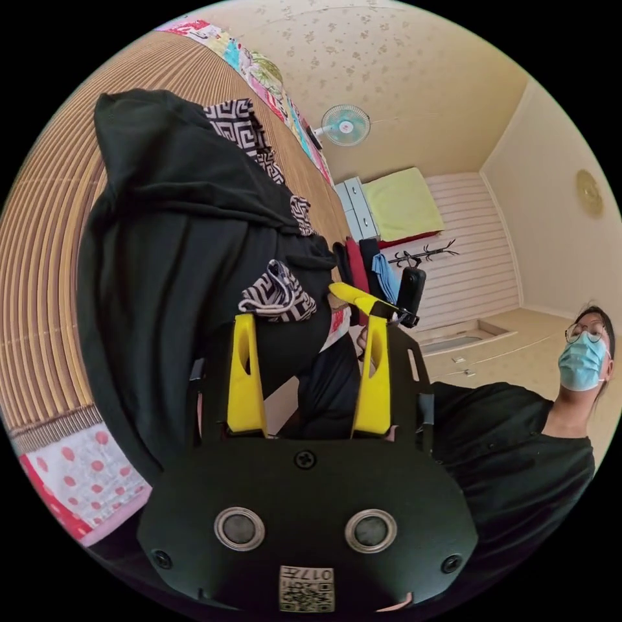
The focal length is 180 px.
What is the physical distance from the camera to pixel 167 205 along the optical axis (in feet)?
0.399

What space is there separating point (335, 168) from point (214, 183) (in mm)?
2781

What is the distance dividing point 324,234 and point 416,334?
2.887 metres

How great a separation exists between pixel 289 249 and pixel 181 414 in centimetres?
34.8

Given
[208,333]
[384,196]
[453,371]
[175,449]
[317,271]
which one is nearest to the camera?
[175,449]

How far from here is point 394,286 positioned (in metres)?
0.856

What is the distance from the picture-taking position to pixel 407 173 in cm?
217.6

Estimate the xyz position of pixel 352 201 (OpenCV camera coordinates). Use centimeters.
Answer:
(59.7, -174.0, 238.9)

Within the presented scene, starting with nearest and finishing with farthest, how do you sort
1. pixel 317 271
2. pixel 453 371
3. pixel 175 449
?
pixel 175 449, pixel 317 271, pixel 453 371

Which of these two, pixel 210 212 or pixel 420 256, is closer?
pixel 210 212

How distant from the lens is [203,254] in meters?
0.160

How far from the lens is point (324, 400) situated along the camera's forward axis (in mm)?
582

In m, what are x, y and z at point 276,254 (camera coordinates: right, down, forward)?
(-0.064, -0.111, 0.309)

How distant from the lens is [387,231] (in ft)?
8.083

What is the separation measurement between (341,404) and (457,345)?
8.104ft

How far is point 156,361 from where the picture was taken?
0.101 meters

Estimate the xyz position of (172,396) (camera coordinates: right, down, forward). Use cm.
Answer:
(-10.5, 5.9, 10.5)

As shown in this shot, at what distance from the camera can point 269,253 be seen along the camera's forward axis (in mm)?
281

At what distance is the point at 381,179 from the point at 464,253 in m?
1.875

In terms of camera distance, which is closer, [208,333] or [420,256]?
[208,333]

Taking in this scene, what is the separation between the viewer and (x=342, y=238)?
113.2cm

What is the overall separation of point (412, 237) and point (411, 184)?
35.77 inches

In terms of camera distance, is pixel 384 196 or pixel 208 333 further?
pixel 384 196
